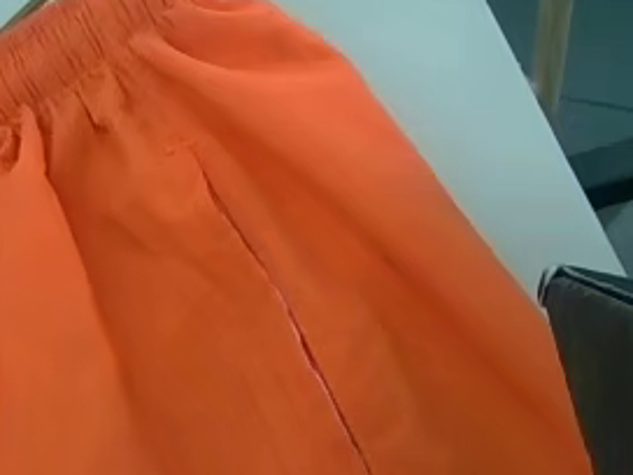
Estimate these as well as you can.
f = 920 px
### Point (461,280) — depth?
about 8 in

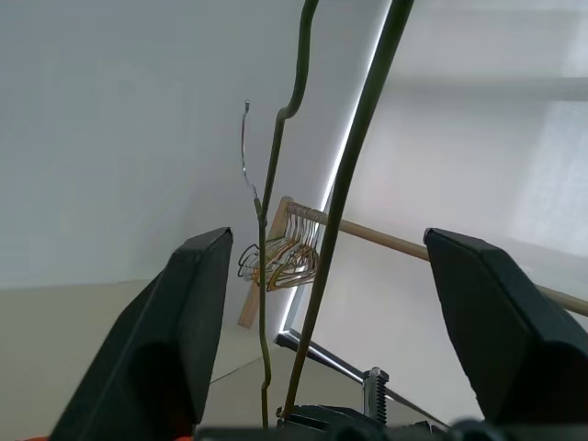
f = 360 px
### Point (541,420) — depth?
about 3 in

